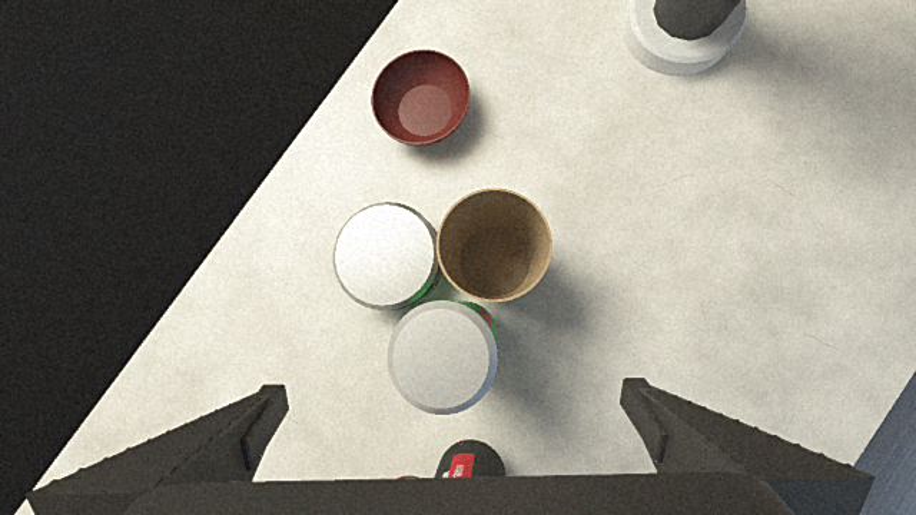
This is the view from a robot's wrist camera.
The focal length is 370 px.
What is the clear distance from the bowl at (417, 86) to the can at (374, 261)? Approximately 0.050 meters
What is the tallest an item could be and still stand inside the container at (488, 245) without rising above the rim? Approximately 0.090 meters
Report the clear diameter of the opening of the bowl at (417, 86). Approximately 0.080 meters
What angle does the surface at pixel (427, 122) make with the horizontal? Approximately 0 degrees
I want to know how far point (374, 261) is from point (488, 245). Approximately 0.094 meters
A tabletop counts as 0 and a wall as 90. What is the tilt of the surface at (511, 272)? Approximately 0 degrees
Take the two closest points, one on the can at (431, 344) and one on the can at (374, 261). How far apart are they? Approximately 0.017 meters
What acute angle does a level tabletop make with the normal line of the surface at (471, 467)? Approximately 0 degrees
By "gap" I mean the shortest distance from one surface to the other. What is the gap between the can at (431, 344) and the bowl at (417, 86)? Approximately 0.129 meters
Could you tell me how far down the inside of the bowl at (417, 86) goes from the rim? Approximately 0.023 meters
